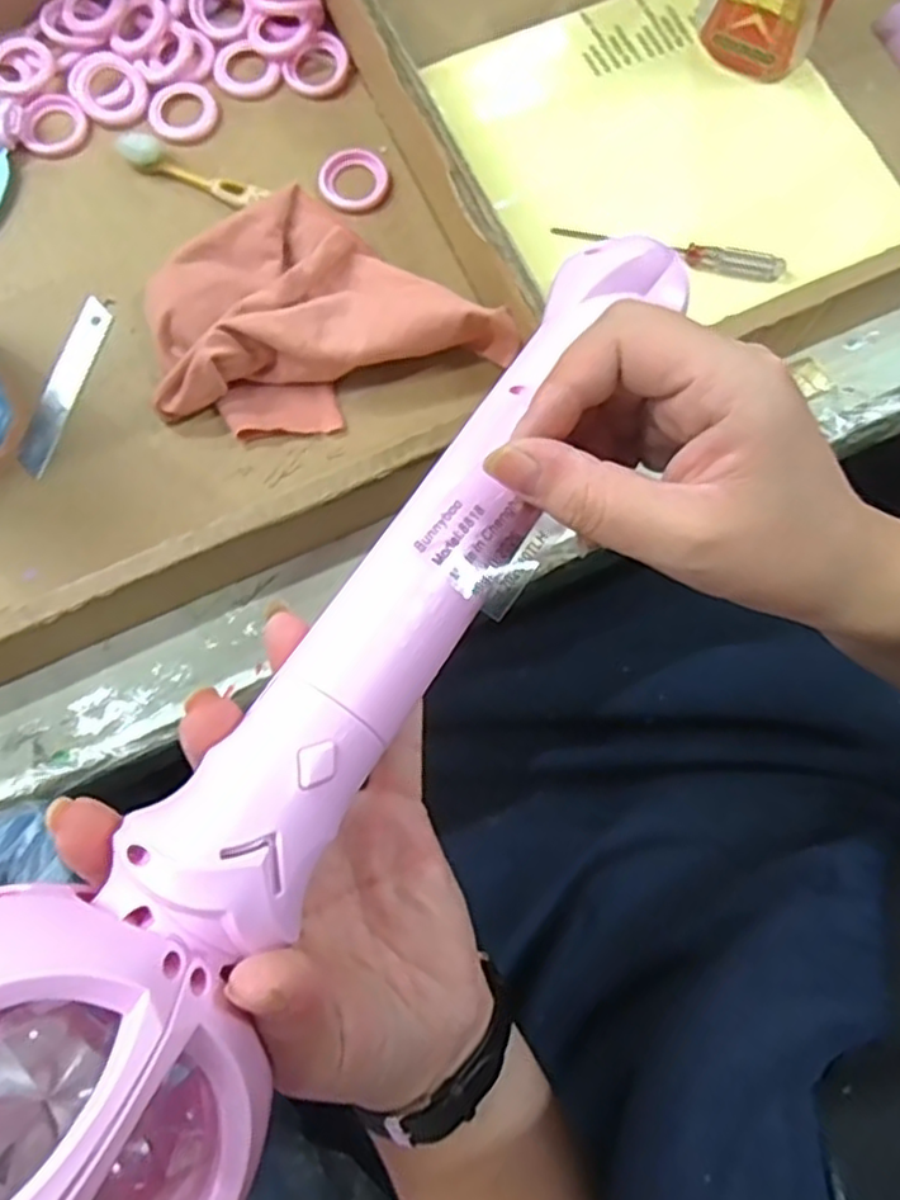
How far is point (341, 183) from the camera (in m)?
0.436
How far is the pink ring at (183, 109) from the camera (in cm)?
45.0
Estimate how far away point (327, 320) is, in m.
0.385
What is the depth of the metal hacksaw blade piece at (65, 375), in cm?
42.0
